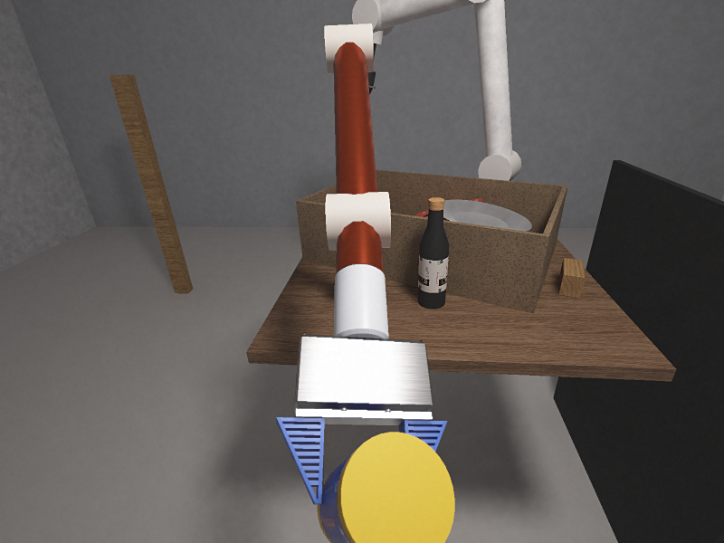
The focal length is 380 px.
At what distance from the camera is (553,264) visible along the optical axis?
0.979 meters

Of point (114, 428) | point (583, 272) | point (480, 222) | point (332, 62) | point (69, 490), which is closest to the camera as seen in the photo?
point (332, 62)

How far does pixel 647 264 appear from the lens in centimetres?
103.6

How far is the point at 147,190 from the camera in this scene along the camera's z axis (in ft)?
7.638

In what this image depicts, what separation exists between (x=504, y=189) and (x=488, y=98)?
256mm

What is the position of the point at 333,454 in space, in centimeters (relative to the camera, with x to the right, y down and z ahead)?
(-11.0, 70.6, 146.9)

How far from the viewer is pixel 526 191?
1.061 m

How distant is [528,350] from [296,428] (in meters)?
0.533

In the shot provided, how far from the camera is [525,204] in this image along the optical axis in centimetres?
107.7

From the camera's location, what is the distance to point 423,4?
1069 mm

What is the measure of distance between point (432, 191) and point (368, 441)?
1075 millimetres

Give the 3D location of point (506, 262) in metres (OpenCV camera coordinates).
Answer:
(0.292, -0.017, 0.770)

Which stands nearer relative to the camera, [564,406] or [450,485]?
[450,485]

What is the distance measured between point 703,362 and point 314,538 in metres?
1.166

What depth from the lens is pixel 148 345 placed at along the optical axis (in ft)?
7.021

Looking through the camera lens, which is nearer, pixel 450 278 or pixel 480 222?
pixel 450 278

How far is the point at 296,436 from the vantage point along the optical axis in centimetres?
27.9

